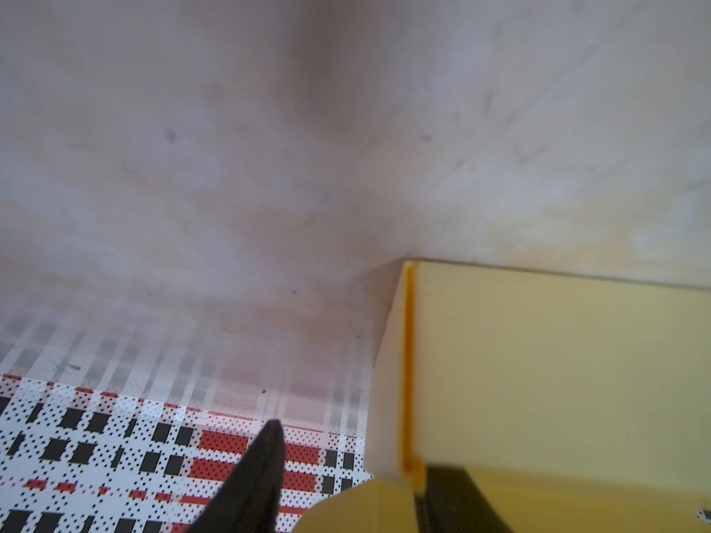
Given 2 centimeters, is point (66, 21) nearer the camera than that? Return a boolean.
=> False
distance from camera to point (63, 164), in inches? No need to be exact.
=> Approx. 2 inches.
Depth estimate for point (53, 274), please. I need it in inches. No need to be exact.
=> Approx. 4 inches.
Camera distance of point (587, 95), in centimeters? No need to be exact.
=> Approx. 4 centimeters.
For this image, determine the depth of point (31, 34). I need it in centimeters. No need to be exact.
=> Approx. 4 centimeters.
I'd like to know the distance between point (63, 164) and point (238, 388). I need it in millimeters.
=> Approx. 222 millimeters.
